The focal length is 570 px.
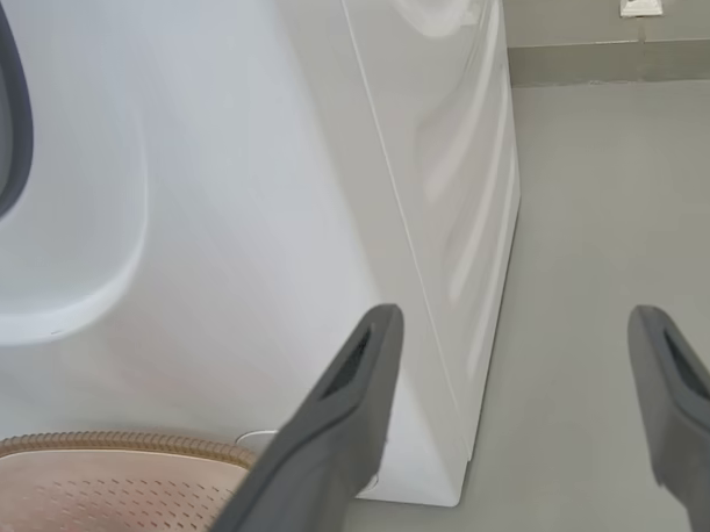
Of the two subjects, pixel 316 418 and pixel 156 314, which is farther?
pixel 156 314

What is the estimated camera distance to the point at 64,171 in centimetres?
33.2

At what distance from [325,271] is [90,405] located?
27.7 centimetres

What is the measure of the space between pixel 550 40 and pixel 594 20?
102mm

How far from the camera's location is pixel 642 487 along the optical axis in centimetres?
44.4

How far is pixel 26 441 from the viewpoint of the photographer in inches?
18.99

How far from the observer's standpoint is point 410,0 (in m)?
0.329

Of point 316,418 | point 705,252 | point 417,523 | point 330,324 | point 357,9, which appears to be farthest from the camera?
point 705,252

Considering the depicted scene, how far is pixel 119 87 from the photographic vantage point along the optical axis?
0.277 meters

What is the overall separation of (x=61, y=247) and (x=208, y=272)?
11.2 cm

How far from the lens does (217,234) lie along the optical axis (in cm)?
29.8

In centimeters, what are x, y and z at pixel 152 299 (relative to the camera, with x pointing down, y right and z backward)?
(1.9, -11.0, -35.3)

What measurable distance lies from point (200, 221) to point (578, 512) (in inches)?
14.85

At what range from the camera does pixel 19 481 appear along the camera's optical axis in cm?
50.3

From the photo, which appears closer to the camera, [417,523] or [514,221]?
[417,523]

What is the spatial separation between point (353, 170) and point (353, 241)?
0.109 feet

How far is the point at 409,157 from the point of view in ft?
1.091

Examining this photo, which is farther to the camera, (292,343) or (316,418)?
(292,343)

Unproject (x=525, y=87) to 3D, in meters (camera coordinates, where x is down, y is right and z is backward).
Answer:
(-0.329, 0.306, -1.011)

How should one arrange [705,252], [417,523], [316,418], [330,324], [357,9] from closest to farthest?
[316,418] → [357,9] → [330,324] → [417,523] → [705,252]

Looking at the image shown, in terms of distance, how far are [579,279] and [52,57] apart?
1.785 ft

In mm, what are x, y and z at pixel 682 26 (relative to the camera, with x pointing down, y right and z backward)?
(-426, 563, -901)

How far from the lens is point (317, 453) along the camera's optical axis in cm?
7.6
